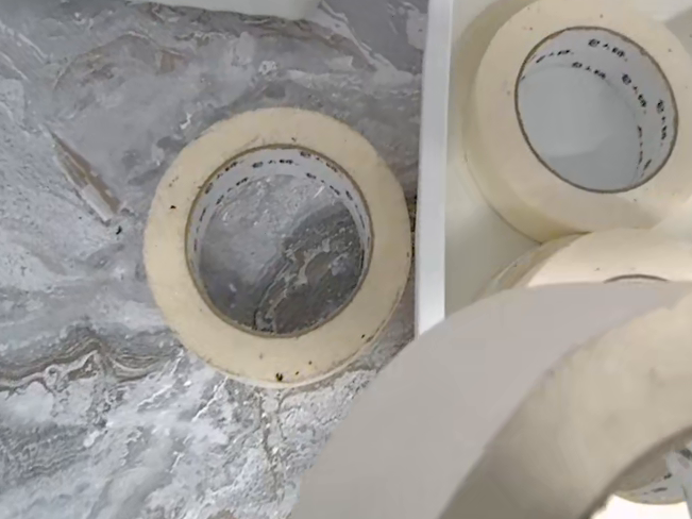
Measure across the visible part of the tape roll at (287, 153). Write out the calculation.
True size: about 11.3 cm
Opposite edges: (227, 373), (329, 118)
Size in pixels = sqrt((329 - 227)^2 + (373 - 118)^2) = 275 px
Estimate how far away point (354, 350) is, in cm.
29.8
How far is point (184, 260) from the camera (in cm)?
29.8
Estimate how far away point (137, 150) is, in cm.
34.5
